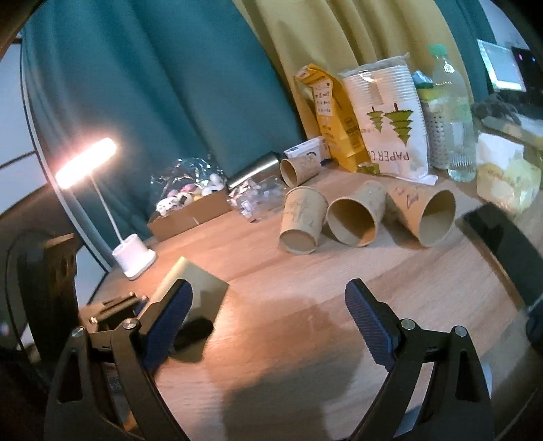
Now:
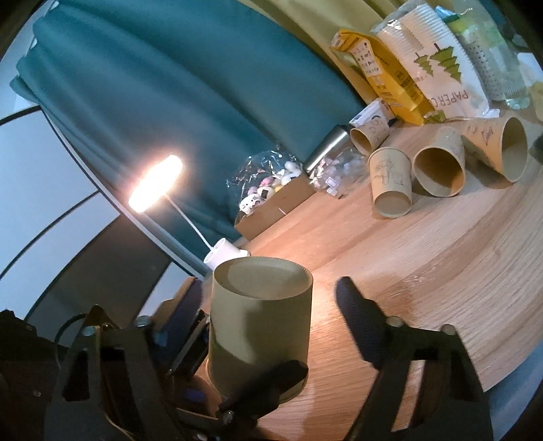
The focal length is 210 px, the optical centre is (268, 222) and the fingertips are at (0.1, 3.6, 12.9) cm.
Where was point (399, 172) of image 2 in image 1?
[312, 214]
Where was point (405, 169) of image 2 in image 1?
[319, 212]
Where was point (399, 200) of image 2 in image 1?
[305, 239]
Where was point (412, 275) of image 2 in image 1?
[303, 312]
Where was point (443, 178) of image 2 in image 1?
[355, 228]
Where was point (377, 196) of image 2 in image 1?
[284, 231]
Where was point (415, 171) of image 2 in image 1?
[328, 216]
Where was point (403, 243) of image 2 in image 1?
[301, 280]
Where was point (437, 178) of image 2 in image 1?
[349, 227]
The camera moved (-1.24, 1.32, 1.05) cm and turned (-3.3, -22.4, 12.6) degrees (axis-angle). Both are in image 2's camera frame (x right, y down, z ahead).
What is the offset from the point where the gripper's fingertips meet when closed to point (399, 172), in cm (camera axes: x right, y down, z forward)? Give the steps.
Match in image 1: (312, 214)
Lens distortion: too large to triangulate
Estimated depth ≈ 22.5 cm
Right of the camera ≈ 16.8 cm
Down from the camera ≈ -6.4 cm
From the fingertips = (right, down, depth) − fingertips = (16.8, -6.4, 22.5) − (0.1, 3.6, 12.9) = (16.7, -10.0, 9.6) cm
Would the fingertips close on that exact spot? no
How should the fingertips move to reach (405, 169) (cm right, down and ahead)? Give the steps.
Match in image 1: (319, 212)
Lens distortion: too large to triangulate
Estimated depth ≈ 22.9 cm
Right of the camera ≈ 18.2 cm
Down from the camera ≈ -7.0 cm
From the fingertips = (right, down, depth) − fingertips = (18.2, -7.0, 22.9) − (0.1, 3.6, 12.9) = (18.1, -10.6, 10.0) cm
Would the fingertips close on that exact spot? no
